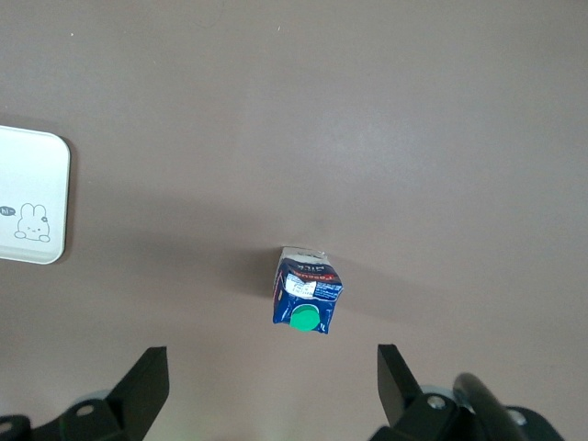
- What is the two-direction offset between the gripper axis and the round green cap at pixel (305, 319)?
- Shift 2.4 centimeters to the right and 8.2 centimeters down.
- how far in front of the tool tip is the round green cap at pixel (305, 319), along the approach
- 24.1 centimeters or so.
